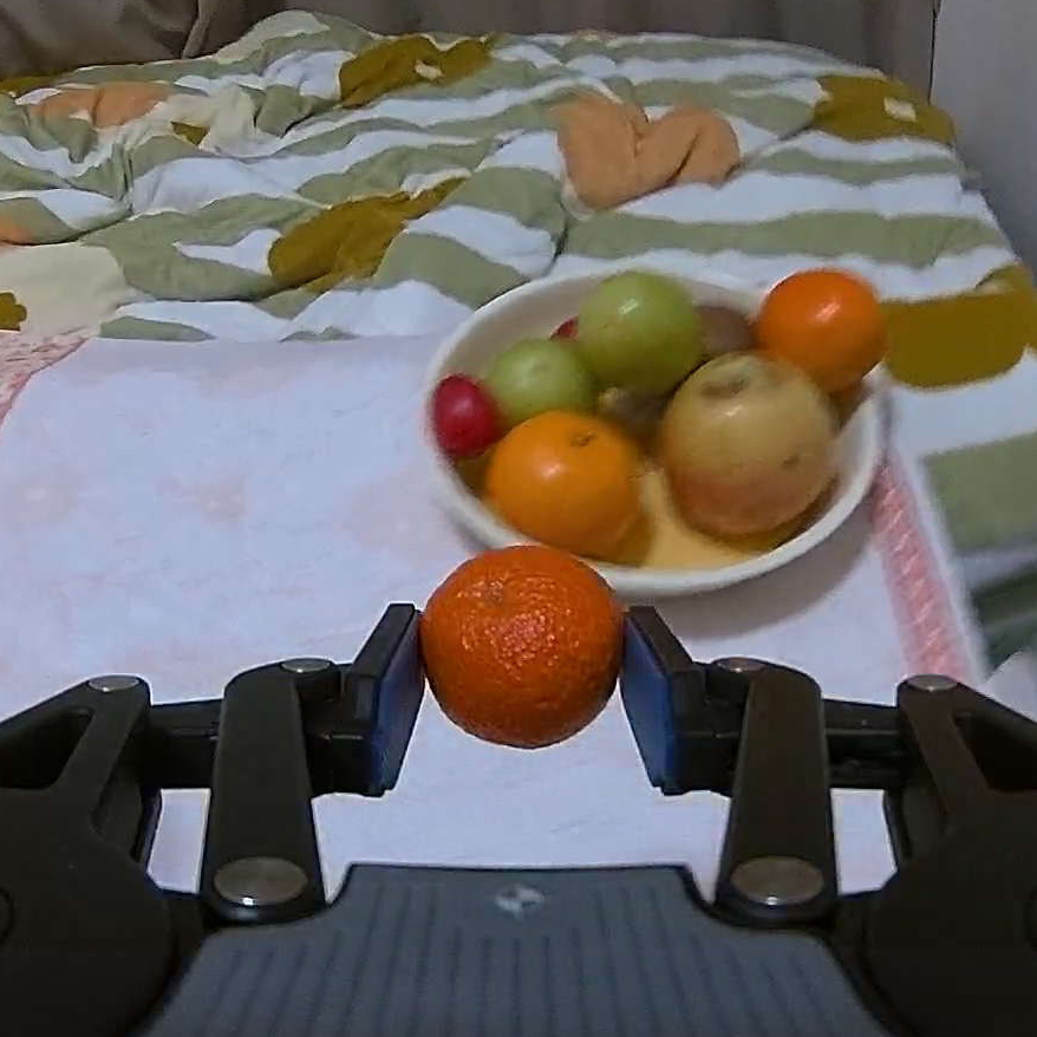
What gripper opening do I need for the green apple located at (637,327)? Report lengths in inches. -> It's about 2.1 inches across.
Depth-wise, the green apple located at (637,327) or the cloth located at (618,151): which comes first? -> It looks like the green apple is nearer.
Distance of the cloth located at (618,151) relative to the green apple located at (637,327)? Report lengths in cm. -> Just about 63.5 centimetres.
